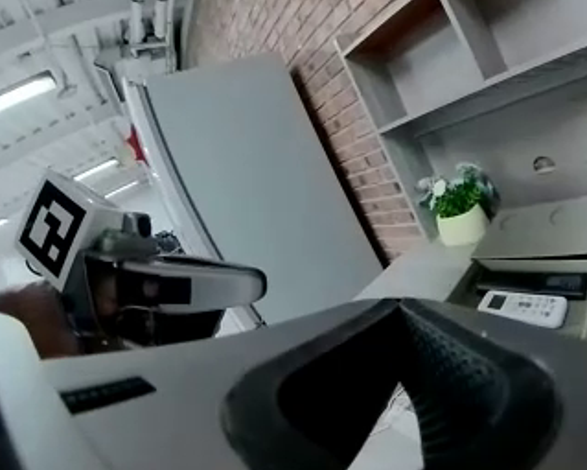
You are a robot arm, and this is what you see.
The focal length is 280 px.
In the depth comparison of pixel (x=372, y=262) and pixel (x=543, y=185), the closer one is pixel (x=543, y=185).
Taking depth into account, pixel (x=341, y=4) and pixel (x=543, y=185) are 0.782 m apart.
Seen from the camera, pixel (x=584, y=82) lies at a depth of 0.259 m.
